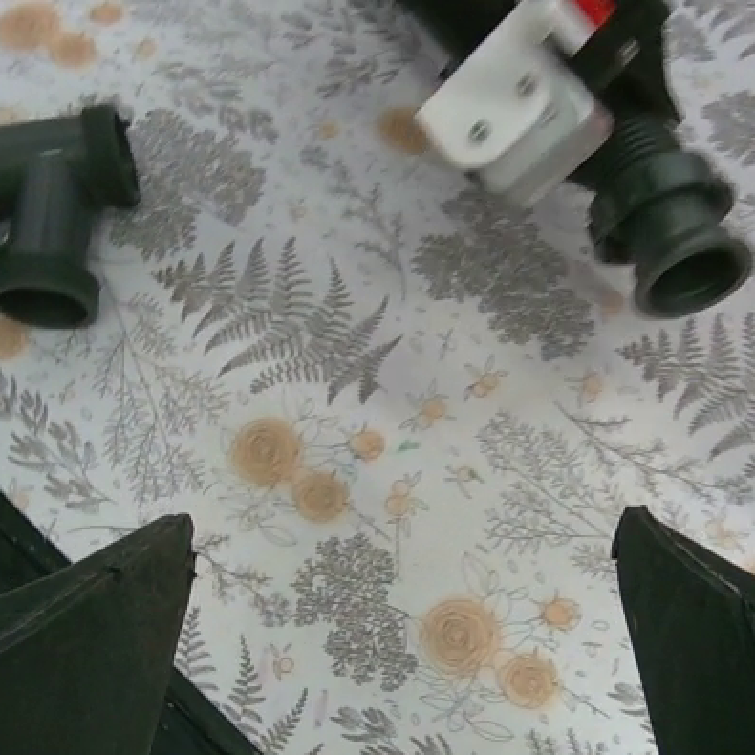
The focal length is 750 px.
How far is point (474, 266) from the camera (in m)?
0.46
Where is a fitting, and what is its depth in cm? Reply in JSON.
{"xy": [25, 188], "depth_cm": 42.3}
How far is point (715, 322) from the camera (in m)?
0.46
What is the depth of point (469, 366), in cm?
44.3
